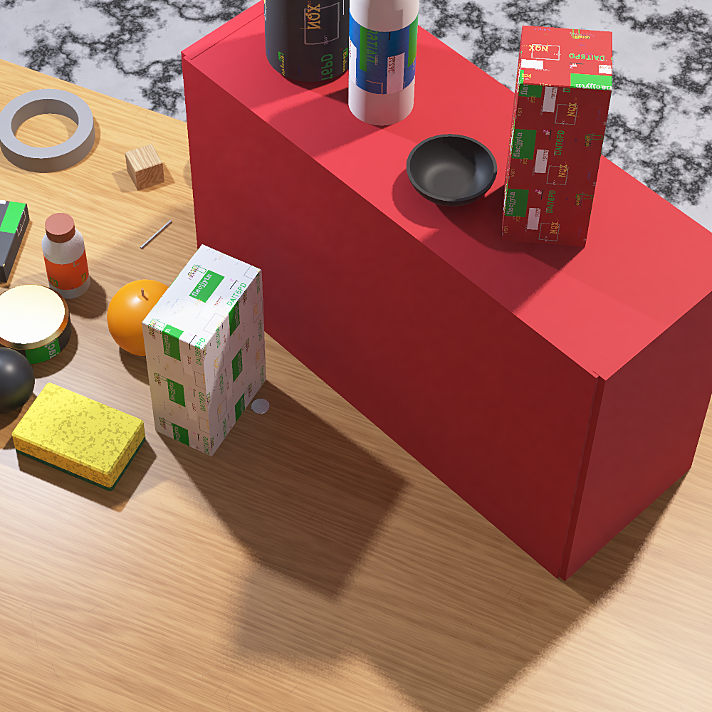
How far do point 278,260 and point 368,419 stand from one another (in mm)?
189

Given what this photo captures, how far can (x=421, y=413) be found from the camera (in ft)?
5.92

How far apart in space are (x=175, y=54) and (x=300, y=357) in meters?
1.31

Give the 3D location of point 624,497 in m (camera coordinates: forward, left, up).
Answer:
(1.766, -0.252, -0.133)

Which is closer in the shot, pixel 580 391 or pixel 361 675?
pixel 580 391

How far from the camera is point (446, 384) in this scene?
68.30 inches

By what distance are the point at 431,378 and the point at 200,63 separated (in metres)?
0.36

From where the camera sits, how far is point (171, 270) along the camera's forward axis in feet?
6.61

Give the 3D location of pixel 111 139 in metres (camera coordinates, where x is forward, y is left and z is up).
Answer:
(2.130, 0.278, 0.246)

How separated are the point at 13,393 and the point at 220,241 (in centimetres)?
26.0

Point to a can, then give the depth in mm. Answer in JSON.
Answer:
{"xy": [34, 322], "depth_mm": 1927}

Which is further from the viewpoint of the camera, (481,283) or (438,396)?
(438,396)

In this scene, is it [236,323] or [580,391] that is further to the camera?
[236,323]

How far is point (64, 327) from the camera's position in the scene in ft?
6.32

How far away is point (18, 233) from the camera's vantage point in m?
2.02

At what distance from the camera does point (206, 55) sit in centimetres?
175.3

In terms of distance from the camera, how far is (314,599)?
1776 mm

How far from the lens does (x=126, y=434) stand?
1847mm
